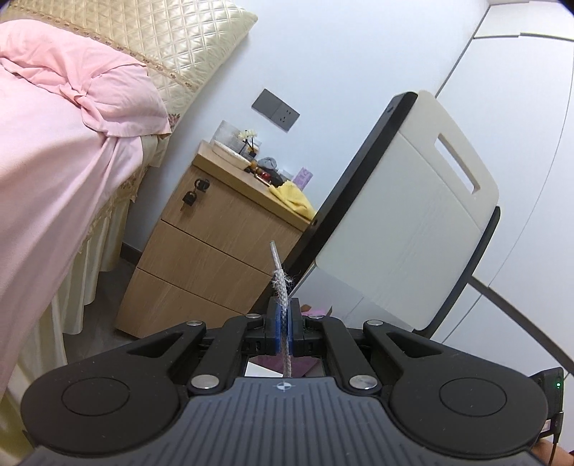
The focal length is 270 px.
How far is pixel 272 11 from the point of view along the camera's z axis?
755 mm

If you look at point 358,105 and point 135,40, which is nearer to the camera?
point 135,40

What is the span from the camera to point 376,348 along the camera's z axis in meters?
0.079

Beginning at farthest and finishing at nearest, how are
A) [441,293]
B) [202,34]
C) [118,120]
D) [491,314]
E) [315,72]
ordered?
[315,72]
[202,34]
[491,314]
[441,293]
[118,120]

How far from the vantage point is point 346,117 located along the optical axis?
101.2cm

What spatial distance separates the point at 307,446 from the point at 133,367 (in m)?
0.051

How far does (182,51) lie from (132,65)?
1.117 ft

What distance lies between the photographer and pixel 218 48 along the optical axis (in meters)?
0.687

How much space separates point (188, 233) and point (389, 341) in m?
0.576

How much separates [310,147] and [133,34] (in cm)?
80.1

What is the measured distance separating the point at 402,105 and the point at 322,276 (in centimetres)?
94.4

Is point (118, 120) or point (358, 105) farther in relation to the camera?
point (358, 105)

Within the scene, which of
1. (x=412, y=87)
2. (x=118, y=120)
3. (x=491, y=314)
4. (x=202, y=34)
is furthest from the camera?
(x=412, y=87)

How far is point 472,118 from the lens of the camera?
0.828 metres

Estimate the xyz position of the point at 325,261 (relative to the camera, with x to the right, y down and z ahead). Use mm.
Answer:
(57, 30, 369)

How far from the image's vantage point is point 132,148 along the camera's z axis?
0.449m

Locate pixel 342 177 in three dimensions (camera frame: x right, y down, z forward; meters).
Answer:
(0.082, -0.087, 0.365)

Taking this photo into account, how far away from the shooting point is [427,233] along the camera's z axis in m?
0.398

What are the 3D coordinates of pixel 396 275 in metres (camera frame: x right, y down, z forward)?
(0.180, 0.057, 0.403)

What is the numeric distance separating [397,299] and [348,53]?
39.19 inches

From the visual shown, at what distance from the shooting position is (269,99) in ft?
2.983

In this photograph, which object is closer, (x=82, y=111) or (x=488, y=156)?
(x=82, y=111)

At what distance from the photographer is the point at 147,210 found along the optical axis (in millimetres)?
953
